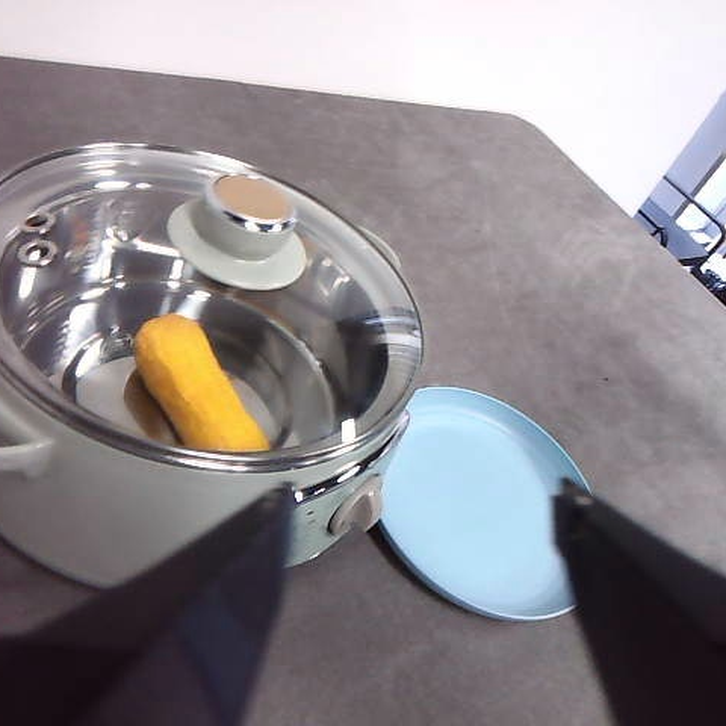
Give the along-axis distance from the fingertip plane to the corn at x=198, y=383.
24.0 centimetres
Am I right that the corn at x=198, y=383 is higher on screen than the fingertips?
yes
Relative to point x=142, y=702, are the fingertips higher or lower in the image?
higher
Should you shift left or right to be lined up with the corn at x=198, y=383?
left
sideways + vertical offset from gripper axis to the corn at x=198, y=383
left by 12.6 centimetres; down by 7.3 centimetres
